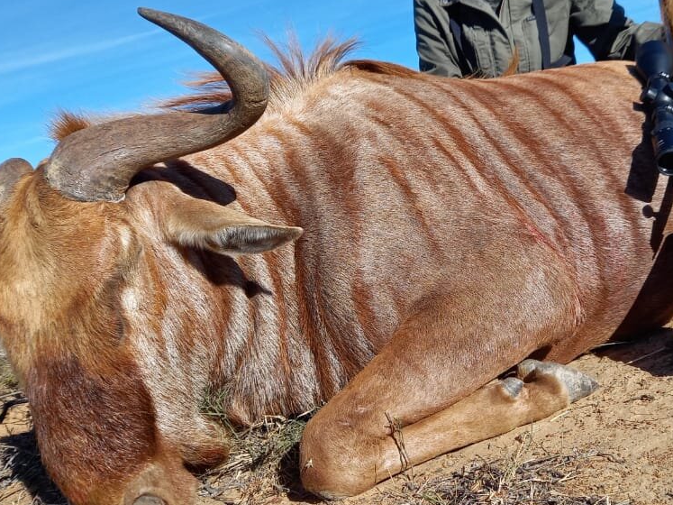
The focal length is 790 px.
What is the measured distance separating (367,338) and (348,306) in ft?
0.53

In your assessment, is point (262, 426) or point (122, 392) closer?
point (122, 392)

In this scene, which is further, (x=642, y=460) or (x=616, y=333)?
(x=616, y=333)

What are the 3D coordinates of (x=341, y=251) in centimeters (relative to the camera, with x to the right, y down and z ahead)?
(3, -1, 348)

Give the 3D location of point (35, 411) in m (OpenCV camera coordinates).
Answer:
(-1.16, 0.61, 3.23)

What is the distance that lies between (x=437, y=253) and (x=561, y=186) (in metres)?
0.85

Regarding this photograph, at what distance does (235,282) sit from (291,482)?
874 mm

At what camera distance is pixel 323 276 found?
3.49 metres

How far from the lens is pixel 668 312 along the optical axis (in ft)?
12.9

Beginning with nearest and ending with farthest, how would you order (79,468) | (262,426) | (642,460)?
(642,460) → (79,468) → (262,426)

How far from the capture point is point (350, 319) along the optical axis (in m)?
3.45

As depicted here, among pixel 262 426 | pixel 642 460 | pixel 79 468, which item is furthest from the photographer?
pixel 262 426

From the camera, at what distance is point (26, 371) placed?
324cm

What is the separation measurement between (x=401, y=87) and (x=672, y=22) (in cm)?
160

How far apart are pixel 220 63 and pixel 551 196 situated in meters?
1.72

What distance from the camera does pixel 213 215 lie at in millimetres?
3294

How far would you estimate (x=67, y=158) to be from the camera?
333 centimetres

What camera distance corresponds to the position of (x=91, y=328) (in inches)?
125

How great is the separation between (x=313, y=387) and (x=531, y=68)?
338 centimetres

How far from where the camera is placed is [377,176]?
3649mm

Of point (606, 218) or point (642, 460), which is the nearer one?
point (642, 460)

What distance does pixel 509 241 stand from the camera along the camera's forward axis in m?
3.46

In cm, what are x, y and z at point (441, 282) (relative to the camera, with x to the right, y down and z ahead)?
(45, 13, 337)
